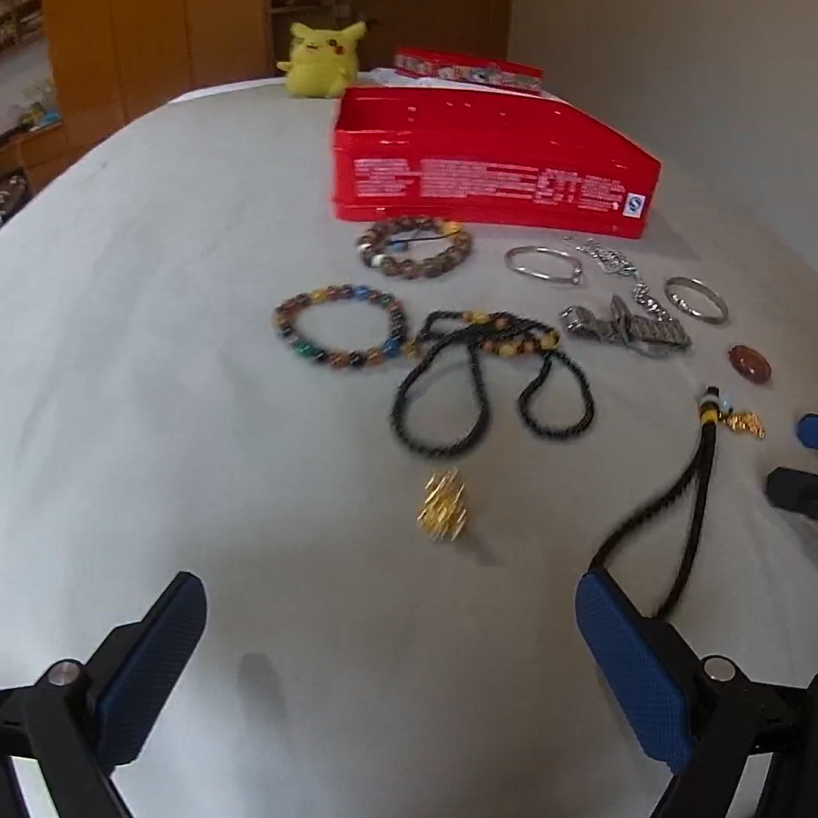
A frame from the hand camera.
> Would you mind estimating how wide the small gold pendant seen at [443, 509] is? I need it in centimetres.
1.5 centimetres
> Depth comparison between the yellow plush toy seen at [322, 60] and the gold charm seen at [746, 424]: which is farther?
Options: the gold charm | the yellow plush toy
the yellow plush toy
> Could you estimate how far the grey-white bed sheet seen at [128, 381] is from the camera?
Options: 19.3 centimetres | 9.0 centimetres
19.3 centimetres
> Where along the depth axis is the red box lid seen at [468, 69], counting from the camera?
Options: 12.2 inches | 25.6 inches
25.6 inches
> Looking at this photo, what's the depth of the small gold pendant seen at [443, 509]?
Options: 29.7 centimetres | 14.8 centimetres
14.8 centimetres
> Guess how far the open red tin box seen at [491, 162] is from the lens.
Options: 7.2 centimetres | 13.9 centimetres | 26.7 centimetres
26.7 centimetres
